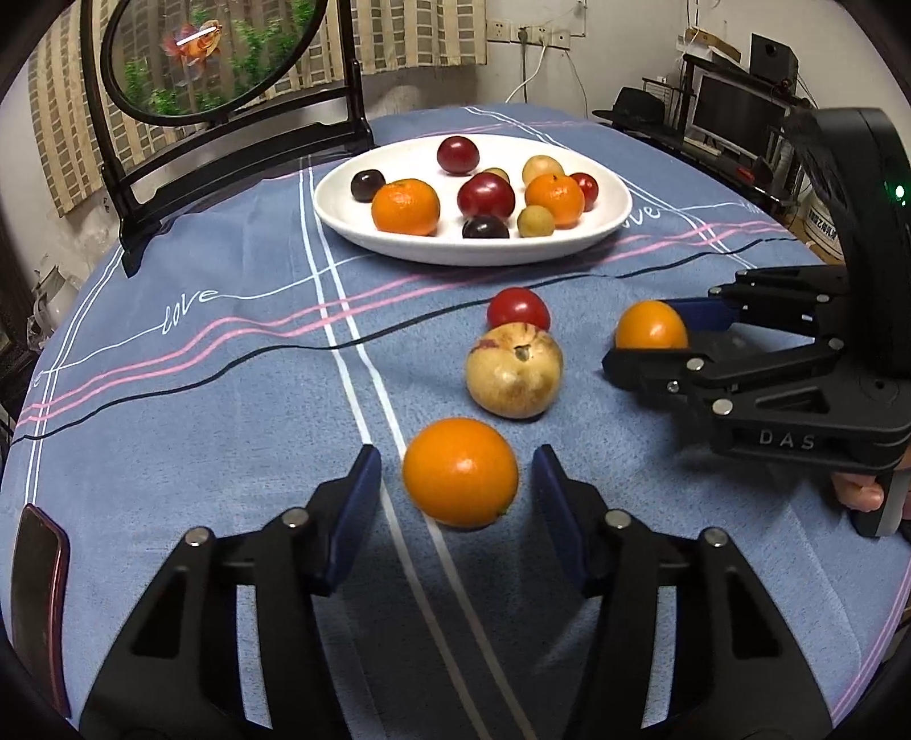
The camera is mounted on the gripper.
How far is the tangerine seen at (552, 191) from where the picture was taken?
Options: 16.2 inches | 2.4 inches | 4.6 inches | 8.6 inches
8.6 inches
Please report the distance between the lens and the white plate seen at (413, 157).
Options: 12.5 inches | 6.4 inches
12.5 inches
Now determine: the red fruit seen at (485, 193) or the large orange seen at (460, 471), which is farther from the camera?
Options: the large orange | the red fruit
the red fruit
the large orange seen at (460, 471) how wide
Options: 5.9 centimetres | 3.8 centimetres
3.8 centimetres
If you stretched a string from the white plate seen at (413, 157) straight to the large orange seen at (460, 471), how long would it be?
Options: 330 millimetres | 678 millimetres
330 millimetres
